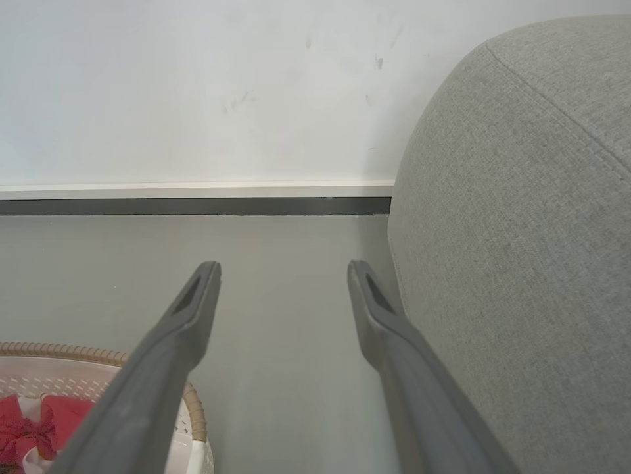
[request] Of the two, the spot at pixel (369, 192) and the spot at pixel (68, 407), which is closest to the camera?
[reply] spot at pixel (68, 407)
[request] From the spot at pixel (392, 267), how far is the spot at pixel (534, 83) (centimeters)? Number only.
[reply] 32.3
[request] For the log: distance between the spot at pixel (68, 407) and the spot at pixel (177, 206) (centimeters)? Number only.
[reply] 36.2
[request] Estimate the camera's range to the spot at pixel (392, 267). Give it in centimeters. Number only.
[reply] 49.6
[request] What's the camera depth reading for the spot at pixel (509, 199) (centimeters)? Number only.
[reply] 18.7
